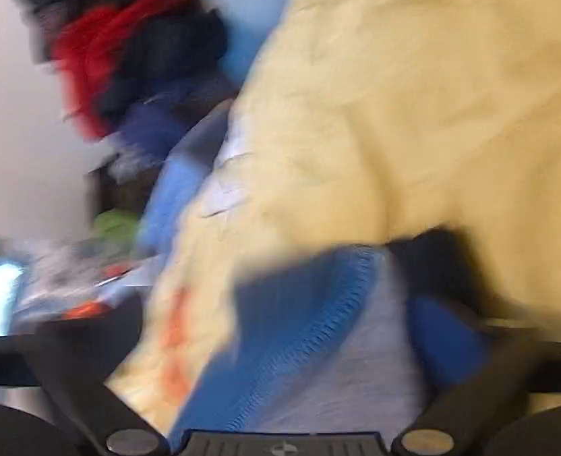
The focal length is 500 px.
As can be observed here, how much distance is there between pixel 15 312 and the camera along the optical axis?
2306 millimetres

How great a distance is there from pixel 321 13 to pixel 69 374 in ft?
0.962

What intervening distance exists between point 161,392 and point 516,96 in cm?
46.3

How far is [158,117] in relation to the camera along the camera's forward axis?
1.473 m

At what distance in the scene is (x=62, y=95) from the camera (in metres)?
2.351

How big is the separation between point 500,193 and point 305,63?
0.662ft

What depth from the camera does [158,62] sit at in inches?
55.18

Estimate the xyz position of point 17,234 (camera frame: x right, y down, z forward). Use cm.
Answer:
(-147.8, 6.4, 255.3)

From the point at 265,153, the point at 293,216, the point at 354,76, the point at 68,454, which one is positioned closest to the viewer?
the point at 68,454

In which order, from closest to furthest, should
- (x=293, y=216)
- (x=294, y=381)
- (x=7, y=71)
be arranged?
(x=294, y=381) < (x=293, y=216) < (x=7, y=71)

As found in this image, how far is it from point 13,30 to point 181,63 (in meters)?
1.253

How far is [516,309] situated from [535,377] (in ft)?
0.213

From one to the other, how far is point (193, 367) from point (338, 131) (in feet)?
0.865

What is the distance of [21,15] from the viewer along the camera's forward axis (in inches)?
77.44

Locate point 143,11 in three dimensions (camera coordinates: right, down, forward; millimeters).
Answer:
(-428, -663, 1414)

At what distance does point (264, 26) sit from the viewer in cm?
144.3

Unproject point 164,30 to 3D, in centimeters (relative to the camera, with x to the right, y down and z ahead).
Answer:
(-34.9, -58.4, 139.1)

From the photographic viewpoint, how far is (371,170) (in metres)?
0.227

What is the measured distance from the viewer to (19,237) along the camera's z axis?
2.546 m

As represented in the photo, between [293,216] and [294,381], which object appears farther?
[293,216]

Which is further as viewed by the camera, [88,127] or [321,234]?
[88,127]

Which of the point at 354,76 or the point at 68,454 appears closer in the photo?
the point at 68,454

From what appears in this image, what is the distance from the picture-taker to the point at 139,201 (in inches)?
95.06
